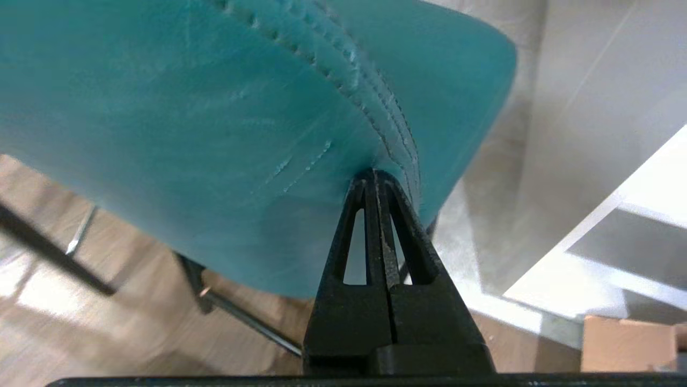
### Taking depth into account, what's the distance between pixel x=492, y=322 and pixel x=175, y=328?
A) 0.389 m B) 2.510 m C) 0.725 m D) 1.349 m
C

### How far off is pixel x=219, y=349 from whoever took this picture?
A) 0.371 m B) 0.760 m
B

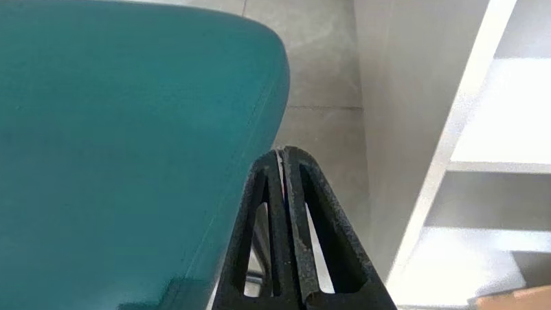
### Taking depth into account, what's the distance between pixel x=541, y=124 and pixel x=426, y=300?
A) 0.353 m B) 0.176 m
A

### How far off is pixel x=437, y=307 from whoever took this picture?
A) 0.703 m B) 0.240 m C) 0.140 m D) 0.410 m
A

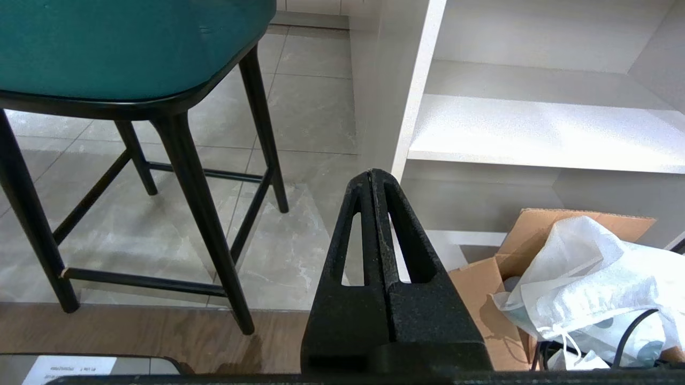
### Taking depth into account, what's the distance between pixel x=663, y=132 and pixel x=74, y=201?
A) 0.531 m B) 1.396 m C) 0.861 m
B

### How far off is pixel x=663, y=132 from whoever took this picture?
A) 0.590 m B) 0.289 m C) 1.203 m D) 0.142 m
A

